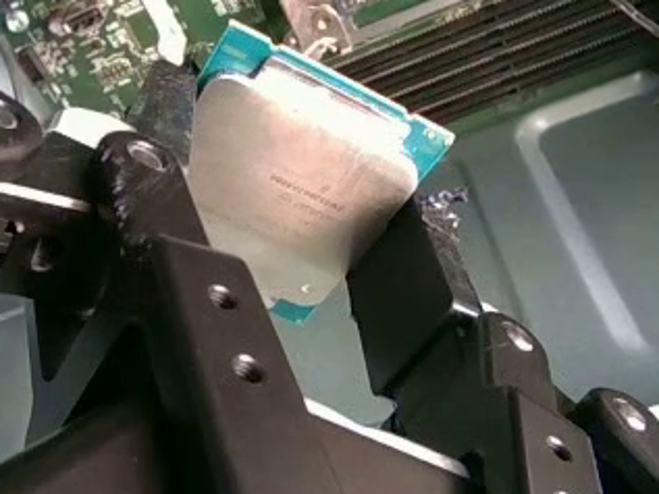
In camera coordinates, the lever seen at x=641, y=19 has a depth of 29.9 centimetres.
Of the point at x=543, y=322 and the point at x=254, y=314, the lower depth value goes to the point at x=254, y=314.
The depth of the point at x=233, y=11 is 28.6 centimetres.
